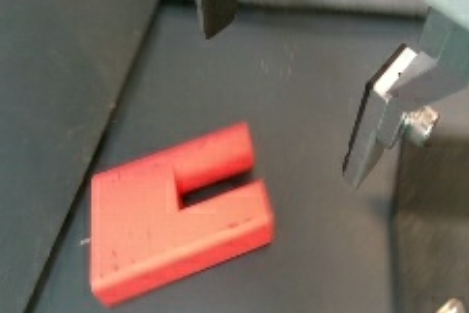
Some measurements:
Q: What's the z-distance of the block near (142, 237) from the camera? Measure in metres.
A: 0.182 m
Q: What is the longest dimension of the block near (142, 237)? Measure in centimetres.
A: 9.9 cm
